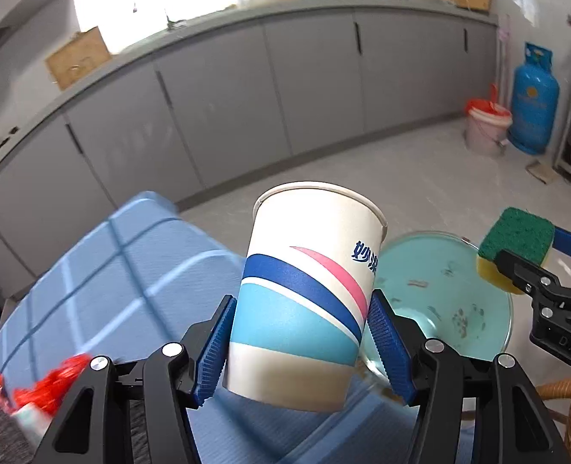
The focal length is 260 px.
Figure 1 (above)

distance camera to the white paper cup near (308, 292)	9 cm.
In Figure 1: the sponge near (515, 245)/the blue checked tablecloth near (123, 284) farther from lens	The blue checked tablecloth.
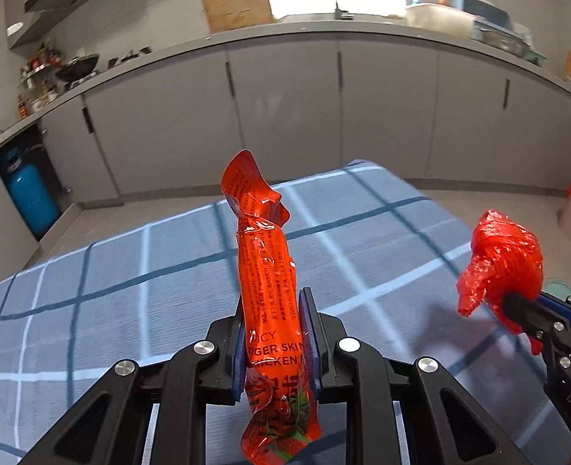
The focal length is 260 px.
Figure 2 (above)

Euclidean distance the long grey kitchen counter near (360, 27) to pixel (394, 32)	13 cm.
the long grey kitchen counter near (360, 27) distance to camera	72 cm.
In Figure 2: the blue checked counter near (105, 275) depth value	27 cm.
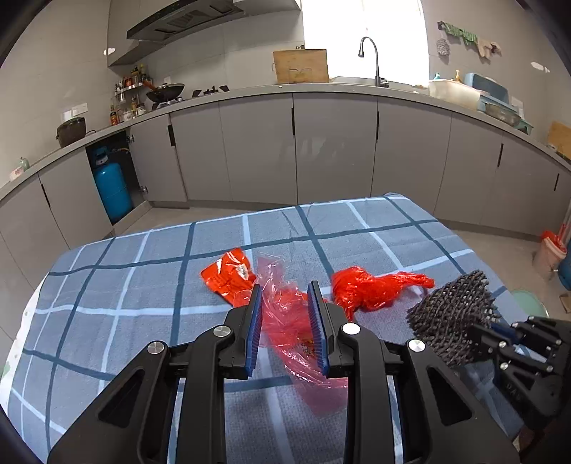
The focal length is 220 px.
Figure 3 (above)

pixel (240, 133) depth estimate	114 cm.
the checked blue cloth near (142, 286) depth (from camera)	28 cm.
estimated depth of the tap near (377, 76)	108 cm.
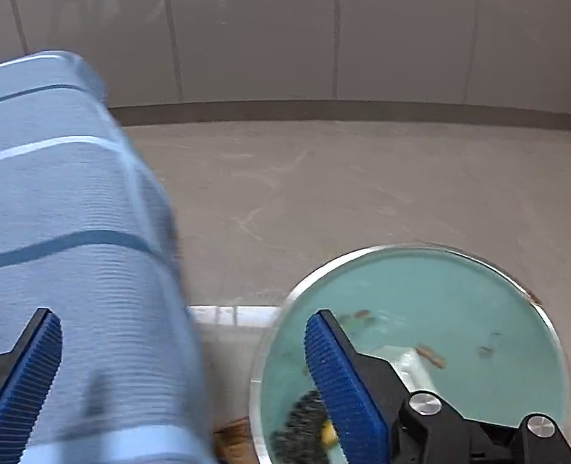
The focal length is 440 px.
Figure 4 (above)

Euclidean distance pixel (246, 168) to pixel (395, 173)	38 cm.
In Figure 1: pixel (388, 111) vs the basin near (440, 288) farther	Pixel (388, 111).
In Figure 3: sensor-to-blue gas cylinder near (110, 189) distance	127 cm.
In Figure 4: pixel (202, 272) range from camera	84 cm.
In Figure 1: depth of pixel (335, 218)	10 cm.
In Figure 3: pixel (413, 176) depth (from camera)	103 cm.
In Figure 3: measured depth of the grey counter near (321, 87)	89 cm.
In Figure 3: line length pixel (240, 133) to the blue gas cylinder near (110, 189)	109 cm.
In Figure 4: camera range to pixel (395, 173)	108 cm.
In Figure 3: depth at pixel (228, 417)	14 cm.
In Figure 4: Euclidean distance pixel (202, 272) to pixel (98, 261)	67 cm.
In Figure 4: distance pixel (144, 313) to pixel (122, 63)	107 cm.
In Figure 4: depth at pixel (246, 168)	108 cm.
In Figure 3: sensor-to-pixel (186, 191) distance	147 cm.
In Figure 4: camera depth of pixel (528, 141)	124 cm.
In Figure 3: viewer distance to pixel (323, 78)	118 cm.
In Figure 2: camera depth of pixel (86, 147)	109 cm.
